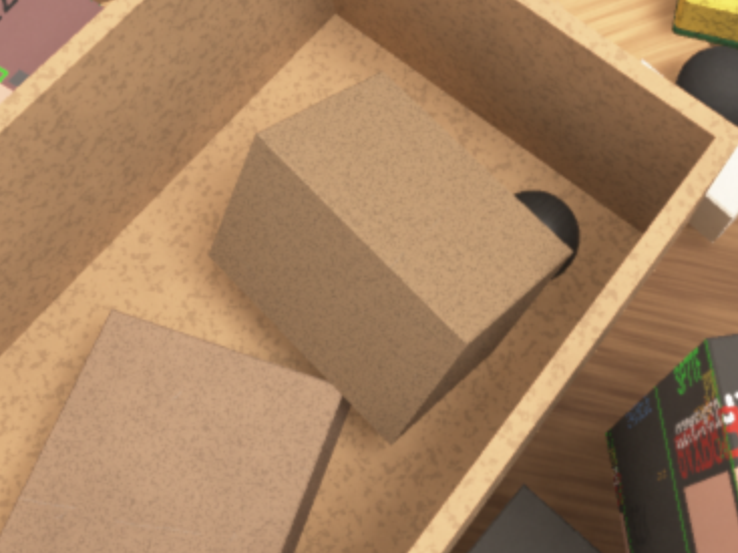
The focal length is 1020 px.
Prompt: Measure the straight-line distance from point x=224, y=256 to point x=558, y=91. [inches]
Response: Around 5.7 in, point to point.

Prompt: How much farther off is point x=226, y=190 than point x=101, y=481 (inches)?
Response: About 2.5 in.

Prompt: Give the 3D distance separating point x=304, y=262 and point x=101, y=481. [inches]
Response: Straight line: 4.3 in.

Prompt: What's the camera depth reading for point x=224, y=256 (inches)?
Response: It's roughly 16.1 in from the lens.

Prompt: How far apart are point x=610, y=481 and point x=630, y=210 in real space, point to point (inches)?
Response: ~4.5 in

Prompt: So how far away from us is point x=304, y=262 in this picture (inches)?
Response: That's 14.8 in.

